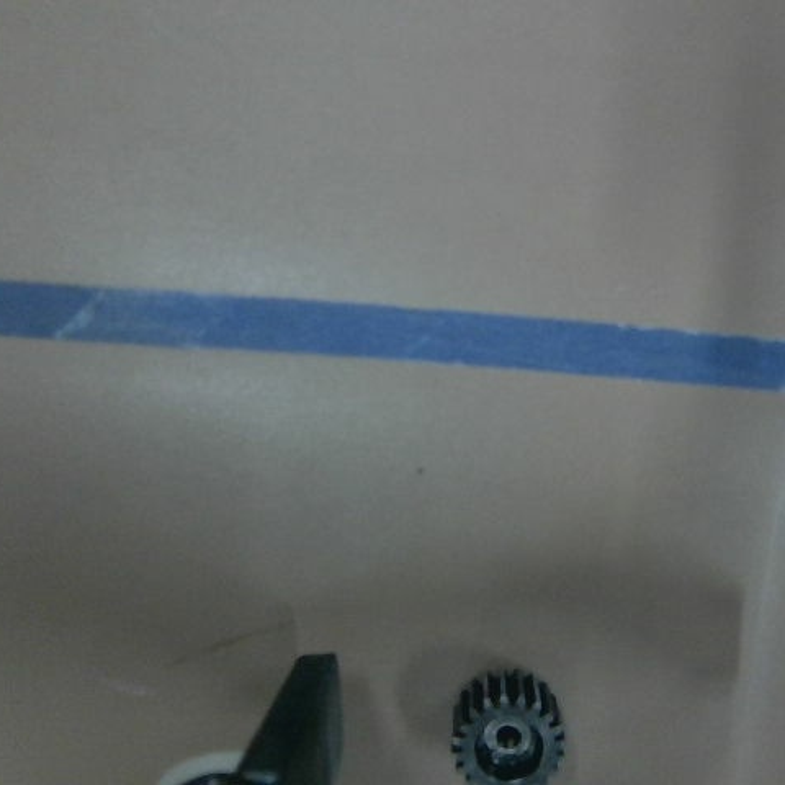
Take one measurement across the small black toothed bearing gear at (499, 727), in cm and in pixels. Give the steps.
True size: about 2.1 cm
Opposite edges: (453, 727), (563, 727)
Size in pixels = 563 - 453 = 110 px
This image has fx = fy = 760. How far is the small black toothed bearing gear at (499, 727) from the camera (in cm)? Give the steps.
Distance from the camera = focal length * true size / size in pixels = 760 * 2.1 / 110 = 14.5 cm
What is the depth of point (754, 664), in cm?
15.5
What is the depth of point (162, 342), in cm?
14.0
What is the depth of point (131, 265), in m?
0.138
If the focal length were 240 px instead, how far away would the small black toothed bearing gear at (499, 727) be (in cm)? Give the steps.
Distance from the camera = focal length * true size / size in pixels = 240 * 2.1 / 110 = 4.6 cm
